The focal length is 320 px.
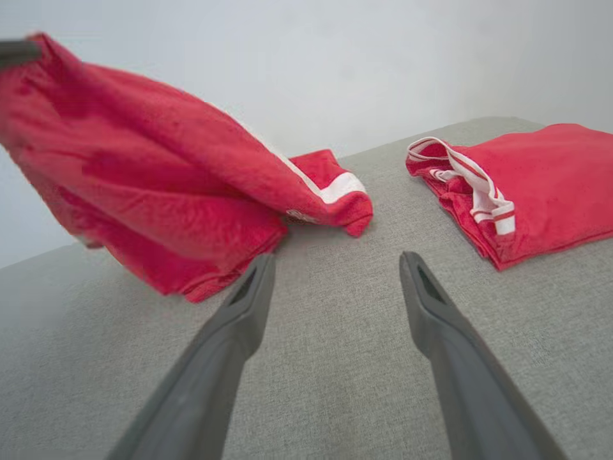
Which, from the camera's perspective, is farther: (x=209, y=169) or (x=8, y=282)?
(x=8, y=282)

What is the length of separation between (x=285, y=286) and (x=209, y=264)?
0.202 feet

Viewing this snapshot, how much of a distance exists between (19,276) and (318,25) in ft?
1.899

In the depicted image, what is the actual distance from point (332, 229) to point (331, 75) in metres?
0.398

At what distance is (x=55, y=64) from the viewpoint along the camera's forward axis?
0.190 m

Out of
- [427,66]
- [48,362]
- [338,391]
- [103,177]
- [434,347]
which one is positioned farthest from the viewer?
[427,66]

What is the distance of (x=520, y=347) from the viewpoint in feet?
0.517

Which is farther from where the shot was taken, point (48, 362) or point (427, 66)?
point (427, 66)

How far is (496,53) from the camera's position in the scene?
553mm

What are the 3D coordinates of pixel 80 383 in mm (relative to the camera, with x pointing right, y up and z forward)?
(-165, -112, 239)

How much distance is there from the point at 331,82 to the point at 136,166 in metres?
0.462

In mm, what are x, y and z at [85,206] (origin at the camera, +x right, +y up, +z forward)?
(-138, 14, 216)

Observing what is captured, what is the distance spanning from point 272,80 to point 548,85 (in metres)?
0.532

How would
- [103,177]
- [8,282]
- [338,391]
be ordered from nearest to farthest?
[338,391] < [103,177] < [8,282]

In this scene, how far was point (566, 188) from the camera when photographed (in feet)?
0.676

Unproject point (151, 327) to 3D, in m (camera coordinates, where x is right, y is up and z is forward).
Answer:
(-0.122, -0.078, 0.260)

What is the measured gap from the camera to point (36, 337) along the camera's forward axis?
30.3 cm

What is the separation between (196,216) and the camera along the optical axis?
23.2cm

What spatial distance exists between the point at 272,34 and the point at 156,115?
43.2cm

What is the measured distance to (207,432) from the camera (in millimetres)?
59

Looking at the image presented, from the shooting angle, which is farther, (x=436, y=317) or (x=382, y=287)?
(x=382, y=287)

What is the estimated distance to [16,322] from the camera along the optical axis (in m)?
0.339

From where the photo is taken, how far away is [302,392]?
7.09 inches
